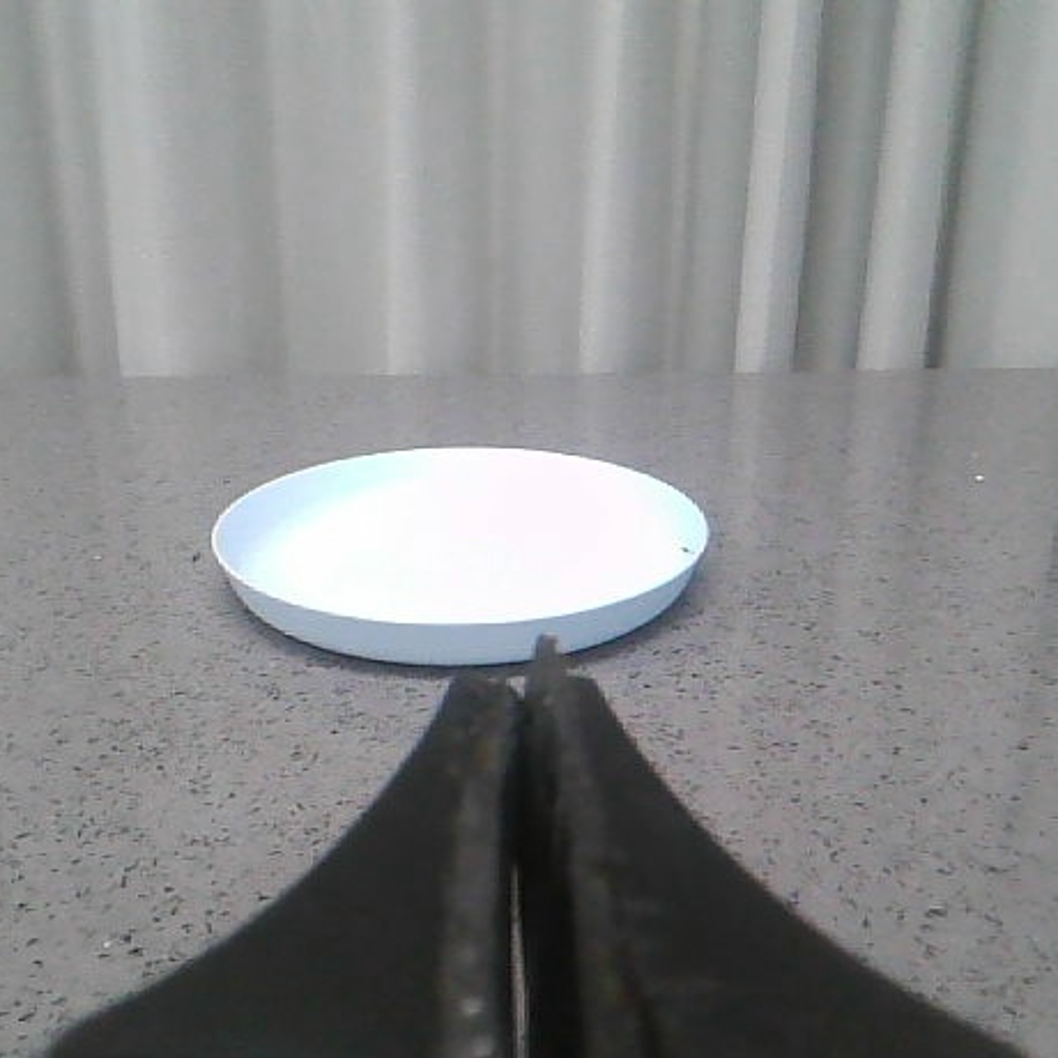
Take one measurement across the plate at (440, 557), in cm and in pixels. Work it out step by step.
Actual size ≈ 17.5 cm
Edges: (222, 566), (705, 545)
Size in pixels = √((705 - 222)² + (566 - 545)²) = 483 px
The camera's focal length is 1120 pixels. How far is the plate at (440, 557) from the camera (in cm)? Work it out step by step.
Depth = focal length × actual size / size in pixels = 1120 × 17.5 / 483 = 40.6 cm
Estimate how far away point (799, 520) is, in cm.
48.6
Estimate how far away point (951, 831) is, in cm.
27.9
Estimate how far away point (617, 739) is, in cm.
10.5
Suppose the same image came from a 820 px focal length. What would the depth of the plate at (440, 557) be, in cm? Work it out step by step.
Depth = focal length × actual size / size in pixels = 820 × 17.5 / 483 = 29.7 cm
